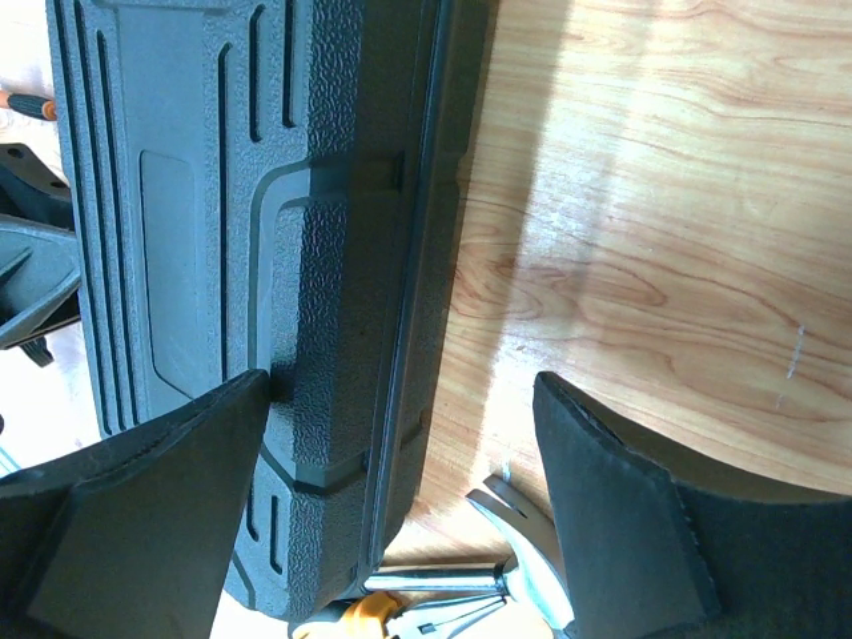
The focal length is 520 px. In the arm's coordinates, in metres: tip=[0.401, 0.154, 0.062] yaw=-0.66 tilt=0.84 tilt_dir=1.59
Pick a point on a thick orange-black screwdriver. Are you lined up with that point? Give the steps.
Thick orange-black screwdriver: pixel (36, 107)
Going straight down, the gripper lands at: (475, 345)
Offset right in the picture ≈ -0.302 m
Offset up in the picture ≈ 0.101 m
Picture right, in the arm's axes = (cos(yaw), sin(yaw)) = (cos(-0.66), sin(-0.66)) = (0.790, -0.613)
Picture up, in the arm's axes = (-sin(yaw), cos(yaw)) = (0.613, 0.790)
Move = offset right · picture right + offset up · picture up = -0.302 · (0.790, -0.613) + 0.101 · (0.613, 0.790) = (-0.177, 0.265) m
Goal = tip + move = (0.401, 0.154) + (-0.177, 0.265) = (0.224, 0.419) m
Length of the move = √((-0.177)² + 0.265²) = 0.319 m
Lined up (within 0.02 m)? 0.319 ≥ 0.02, so no
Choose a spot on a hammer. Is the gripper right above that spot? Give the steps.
Hammer: pixel (530, 578)
Going straight down, the gripper lands at: (475, 345)
Offset right in the picture ≈ 0.030 m
Offset up in the picture ≈ -0.075 m
Picture right, in the arm's axes = (cos(yaw), sin(yaw)) = (cos(-0.66), sin(-0.66)) = (0.790, -0.613)
Picture up, in the arm's axes = (-sin(yaw), cos(yaw)) = (0.613, 0.790)
Move = offset right · picture right + offset up · picture up = 0.030 · (0.790, -0.613) + (-0.075) · (0.613, 0.790) = (-0.022, -0.078) m
Goal = tip + move = (0.401, 0.154) + (-0.022, -0.078) = (0.379, 0.076) m
Length of the move = √((-0.022)² + (-0.078)²) = 0.081 m
Lined up (within 0.02 m)? 0.081 ≥ 0.02, so no
